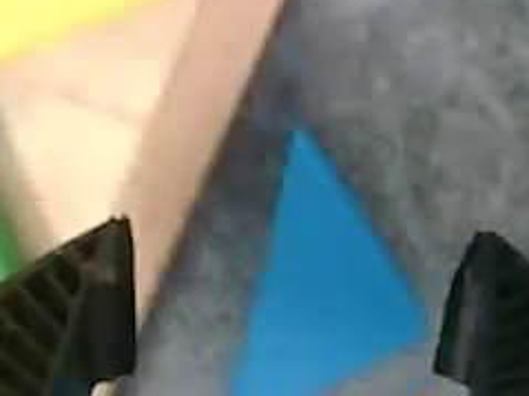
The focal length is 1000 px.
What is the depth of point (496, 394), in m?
0.10
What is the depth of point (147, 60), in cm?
13.9
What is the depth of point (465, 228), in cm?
14.8
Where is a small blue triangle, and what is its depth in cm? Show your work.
Position in the image: (317, 297)
Opposite edges: (257, 278), (429, 321)
Apparent span = sqrt((429 - 257)^2 + (321 - 278)^2) = 177 px
Physical span ≈ 2.6 cm
Depth = focal length * physical span / apparent span = 1000 * 2.6 / 177 = 14.7 cm
